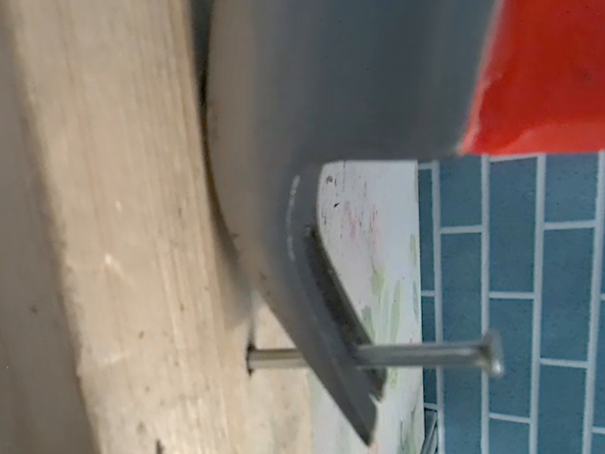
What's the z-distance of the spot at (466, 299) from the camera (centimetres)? Approximately 63.0 centimetres.
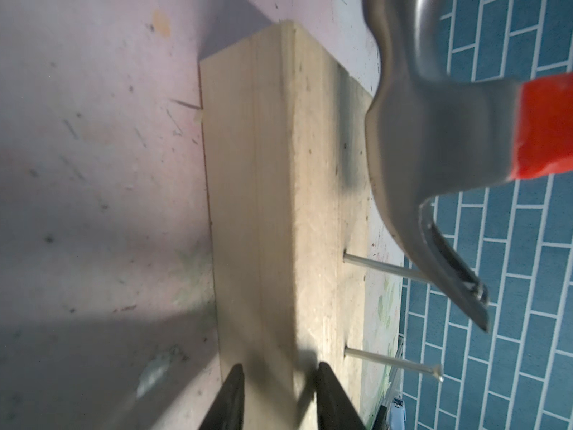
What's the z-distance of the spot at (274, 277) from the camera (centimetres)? Approximately 7.8 centimetres.
